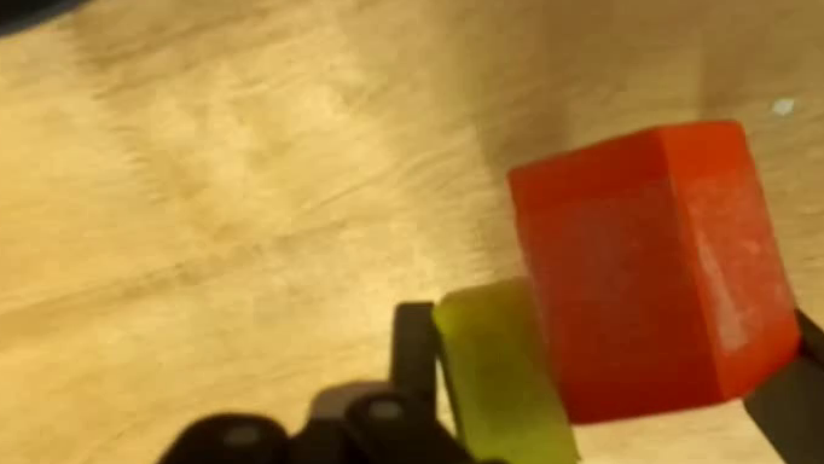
Prompt: open gripper how much for the red block seen at <642, 210>?
Response: I'd say 43 millimetres.

